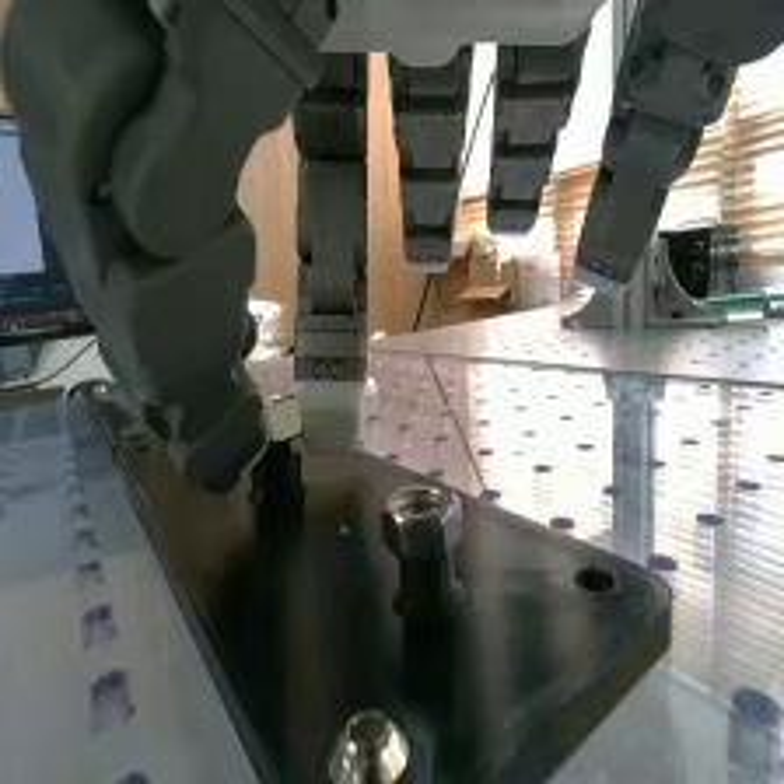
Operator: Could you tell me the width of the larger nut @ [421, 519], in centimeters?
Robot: about 1.3 centimeters
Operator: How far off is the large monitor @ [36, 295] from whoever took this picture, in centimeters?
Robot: about 87.4 centimeters
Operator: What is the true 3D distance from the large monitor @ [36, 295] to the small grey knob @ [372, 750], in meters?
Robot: about 1.063 meters
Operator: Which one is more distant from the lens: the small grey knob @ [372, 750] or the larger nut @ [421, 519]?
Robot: the larger nut
